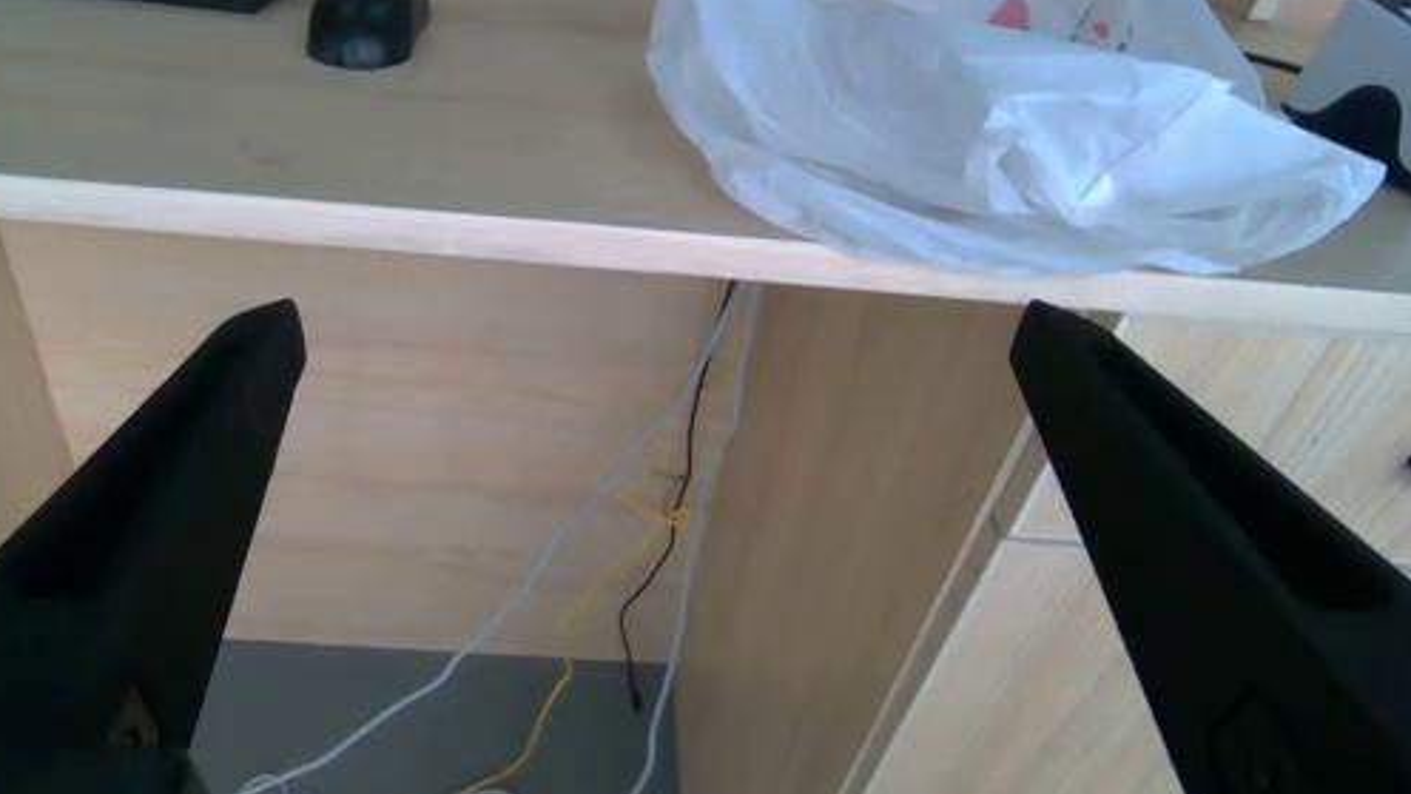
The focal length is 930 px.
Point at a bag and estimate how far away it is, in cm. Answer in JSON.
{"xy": [954, 75], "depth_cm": 24.9}
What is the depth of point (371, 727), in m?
1.124
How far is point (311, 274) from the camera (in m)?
0.879
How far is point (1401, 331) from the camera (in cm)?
35.0
